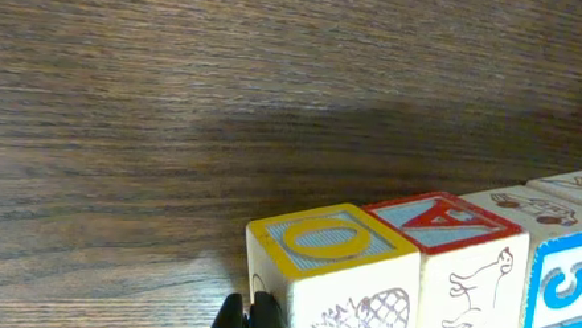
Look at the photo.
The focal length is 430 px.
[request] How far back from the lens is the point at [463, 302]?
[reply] 10.0 centimeters.
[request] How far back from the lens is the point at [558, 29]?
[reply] 13.1 centimeters.
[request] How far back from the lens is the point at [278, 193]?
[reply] 11.0 centimeters.
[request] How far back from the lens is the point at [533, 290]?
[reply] 10.9 centimeters.
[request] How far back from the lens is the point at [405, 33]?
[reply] 11.2 centimeters.
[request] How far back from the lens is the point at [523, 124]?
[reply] 13.6 centimeters.
